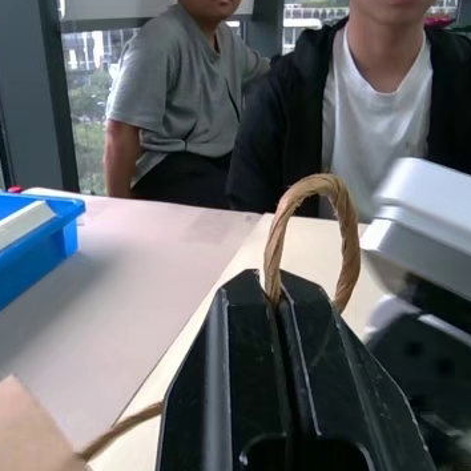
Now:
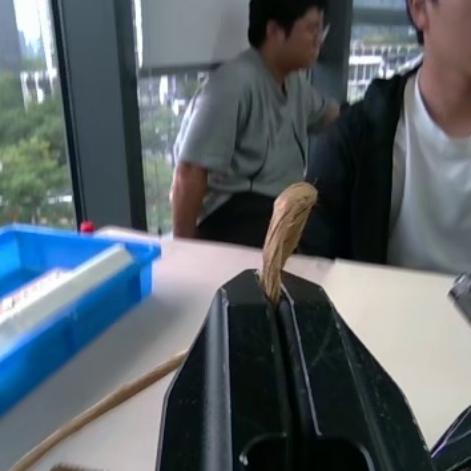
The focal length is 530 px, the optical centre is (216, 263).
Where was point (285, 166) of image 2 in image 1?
[220, 126]
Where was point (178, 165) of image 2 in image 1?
[109, 125]
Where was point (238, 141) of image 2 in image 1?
[169, 99]
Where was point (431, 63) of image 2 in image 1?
[355, 14]
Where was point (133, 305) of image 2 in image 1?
[60, 262]
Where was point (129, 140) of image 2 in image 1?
[56, 100]
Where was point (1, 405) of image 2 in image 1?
out of view
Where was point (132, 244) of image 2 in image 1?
[55, 201]
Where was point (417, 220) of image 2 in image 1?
[347, 173]
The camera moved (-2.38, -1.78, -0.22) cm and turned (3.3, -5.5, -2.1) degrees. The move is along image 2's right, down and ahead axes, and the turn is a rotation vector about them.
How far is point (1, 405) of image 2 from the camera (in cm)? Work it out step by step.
Same point in image 1: out of view, so can't triangulate
Depth by eye ≈ 41.3 cm
